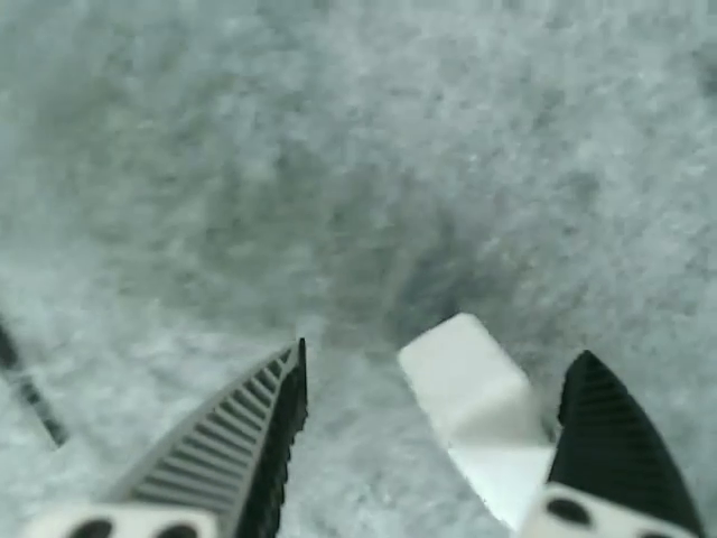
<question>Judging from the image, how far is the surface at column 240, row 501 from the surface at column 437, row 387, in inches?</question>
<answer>2.0 in</answer>
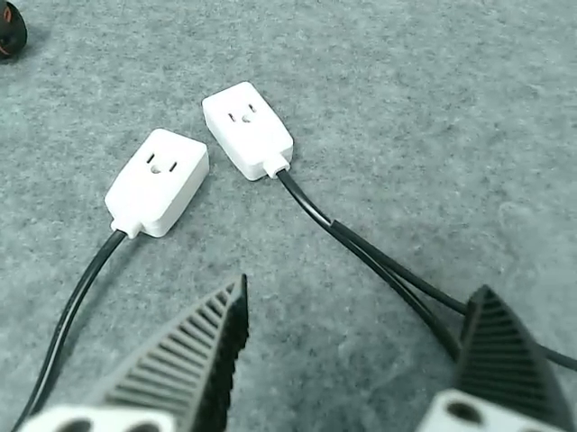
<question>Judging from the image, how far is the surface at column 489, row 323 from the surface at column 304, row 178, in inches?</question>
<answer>5.9 in</answer>
